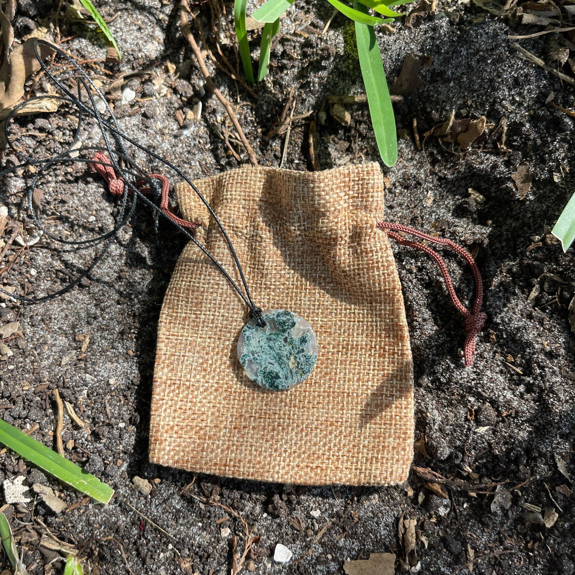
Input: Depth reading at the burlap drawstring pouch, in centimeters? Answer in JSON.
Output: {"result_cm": 26.0}
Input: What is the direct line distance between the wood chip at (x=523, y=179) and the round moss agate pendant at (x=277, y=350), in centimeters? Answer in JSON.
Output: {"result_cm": 11.6}
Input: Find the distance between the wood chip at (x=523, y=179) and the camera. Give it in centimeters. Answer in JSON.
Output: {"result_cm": 26.7}
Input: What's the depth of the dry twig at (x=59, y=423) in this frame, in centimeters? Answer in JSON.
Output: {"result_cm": 25.6}
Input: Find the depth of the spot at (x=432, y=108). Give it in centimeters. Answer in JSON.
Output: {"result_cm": 27.6}
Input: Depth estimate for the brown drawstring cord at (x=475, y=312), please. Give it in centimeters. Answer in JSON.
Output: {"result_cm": 25.8}
